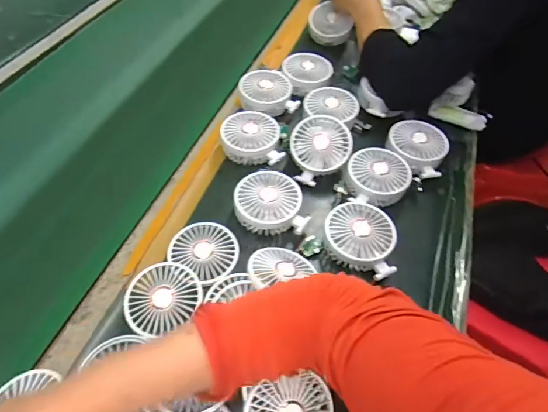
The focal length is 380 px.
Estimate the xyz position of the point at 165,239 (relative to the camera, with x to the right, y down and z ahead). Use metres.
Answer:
(-0.144, 0.044, 0.502)

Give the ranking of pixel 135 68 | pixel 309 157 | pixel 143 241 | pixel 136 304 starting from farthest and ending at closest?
pixel 135 68
pixel 309 157
pixel 143 241
pixel 136 304

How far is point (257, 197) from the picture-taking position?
497mm

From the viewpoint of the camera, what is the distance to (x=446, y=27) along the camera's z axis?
1.915 feet

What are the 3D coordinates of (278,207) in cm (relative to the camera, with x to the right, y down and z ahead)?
(0.6, 0.2, 49.0)

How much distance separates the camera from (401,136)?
1.889ft

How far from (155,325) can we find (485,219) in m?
0.75

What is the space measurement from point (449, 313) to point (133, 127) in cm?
57.4

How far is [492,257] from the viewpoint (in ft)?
2.77

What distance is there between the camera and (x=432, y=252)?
19.55 inches

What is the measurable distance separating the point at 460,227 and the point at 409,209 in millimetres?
73

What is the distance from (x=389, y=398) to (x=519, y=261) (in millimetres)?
716

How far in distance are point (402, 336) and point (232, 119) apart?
1.381 feet

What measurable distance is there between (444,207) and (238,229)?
299 millimetres

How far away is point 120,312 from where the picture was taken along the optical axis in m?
0.43

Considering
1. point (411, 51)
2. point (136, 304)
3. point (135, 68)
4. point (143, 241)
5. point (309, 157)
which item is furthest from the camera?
point (135, 68)

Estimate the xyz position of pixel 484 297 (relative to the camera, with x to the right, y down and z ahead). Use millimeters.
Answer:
(408, 177, 736)

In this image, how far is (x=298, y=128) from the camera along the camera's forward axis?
55.8 centimetres

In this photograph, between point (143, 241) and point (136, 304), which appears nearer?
point (136, 304)

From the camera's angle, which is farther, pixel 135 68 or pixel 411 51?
pixel 135 68

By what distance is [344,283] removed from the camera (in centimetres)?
32.6

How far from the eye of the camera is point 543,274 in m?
0.74
